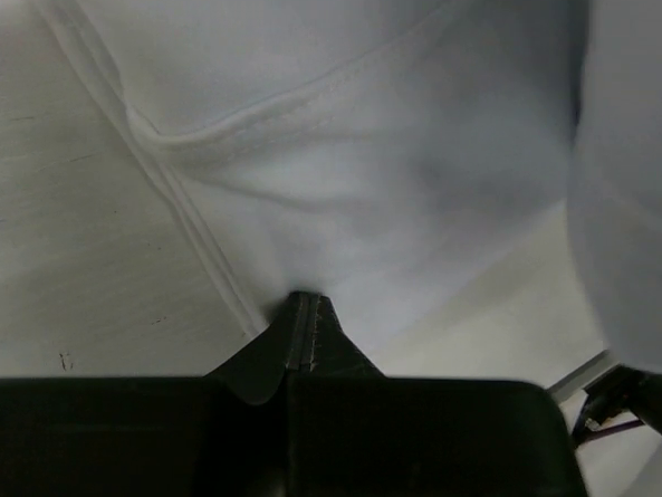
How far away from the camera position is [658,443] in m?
0.792

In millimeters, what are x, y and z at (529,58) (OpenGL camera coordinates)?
(69, 66, -153)

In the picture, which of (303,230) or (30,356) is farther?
(303,230)

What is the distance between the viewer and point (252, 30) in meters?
0.106

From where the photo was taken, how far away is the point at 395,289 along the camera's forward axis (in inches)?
6.92

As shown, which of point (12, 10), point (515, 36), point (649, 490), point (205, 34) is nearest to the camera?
point (12, 10)

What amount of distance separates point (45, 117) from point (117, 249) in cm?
3.4

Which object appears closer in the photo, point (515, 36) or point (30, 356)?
point (30, 356)

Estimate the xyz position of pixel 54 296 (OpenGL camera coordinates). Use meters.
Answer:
(-0.068, -0.012, -0.105)

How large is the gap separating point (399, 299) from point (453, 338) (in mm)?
56

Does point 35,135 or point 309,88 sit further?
point 309,88

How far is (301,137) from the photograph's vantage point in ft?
0.413

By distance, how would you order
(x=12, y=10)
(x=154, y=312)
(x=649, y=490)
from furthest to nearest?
(x=649, y=490), (x=154, y=312), (x=12, y=10)

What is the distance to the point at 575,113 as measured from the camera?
17.7cm

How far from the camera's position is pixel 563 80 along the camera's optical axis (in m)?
0.166

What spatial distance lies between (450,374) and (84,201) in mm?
197

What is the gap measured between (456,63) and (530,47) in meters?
0.032

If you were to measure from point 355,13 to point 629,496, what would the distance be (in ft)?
3.706

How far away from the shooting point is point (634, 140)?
15.2cm

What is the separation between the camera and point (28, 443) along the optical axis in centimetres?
3.0

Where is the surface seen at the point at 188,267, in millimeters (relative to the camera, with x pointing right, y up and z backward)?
(-40, -5, -122)

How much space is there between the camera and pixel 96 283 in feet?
0.358
